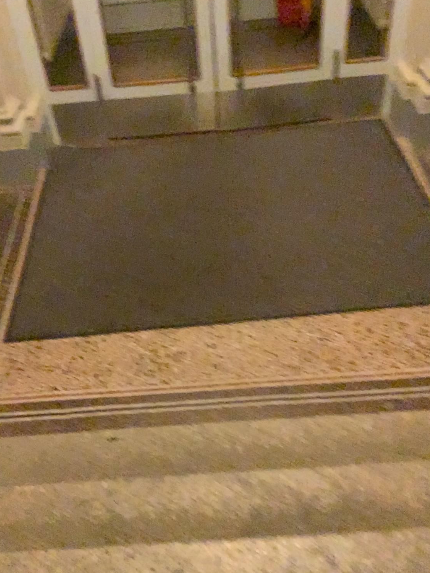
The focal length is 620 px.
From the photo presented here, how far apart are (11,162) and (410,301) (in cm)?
280

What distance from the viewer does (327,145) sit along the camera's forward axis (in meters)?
4.49

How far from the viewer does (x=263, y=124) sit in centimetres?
470

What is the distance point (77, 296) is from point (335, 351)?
1.45 metres

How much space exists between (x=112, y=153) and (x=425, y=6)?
2.33 meters

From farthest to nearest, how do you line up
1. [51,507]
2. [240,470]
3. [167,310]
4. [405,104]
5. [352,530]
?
1. [405,104]
2. [167,310]
3. [240,470]
4. [51,507]
5. [352,530]

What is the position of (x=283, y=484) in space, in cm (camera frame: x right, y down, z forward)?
(25, 71, 221)

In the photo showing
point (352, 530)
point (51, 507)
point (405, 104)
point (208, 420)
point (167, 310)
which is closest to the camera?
point (352, 530)

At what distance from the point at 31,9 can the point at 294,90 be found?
6.19 feet

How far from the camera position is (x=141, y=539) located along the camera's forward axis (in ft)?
6.57

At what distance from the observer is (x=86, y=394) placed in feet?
9.59

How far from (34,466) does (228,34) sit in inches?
127

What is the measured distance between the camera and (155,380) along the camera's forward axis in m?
2.97

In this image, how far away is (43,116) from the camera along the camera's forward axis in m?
4.30

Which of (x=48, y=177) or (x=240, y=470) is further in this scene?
(x=48, y=177)

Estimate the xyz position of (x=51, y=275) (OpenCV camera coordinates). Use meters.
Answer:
(-0.96, -0.06, 3.60)

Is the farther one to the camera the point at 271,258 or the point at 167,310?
the point at 271,258

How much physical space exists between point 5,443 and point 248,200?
2198mm

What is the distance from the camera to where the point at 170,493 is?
2.23 metres

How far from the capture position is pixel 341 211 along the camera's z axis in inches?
152

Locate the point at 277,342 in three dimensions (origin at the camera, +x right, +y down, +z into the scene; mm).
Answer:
(314, 280, 3090)

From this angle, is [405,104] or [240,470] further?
[405,104]

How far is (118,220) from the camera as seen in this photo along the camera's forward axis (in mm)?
3976
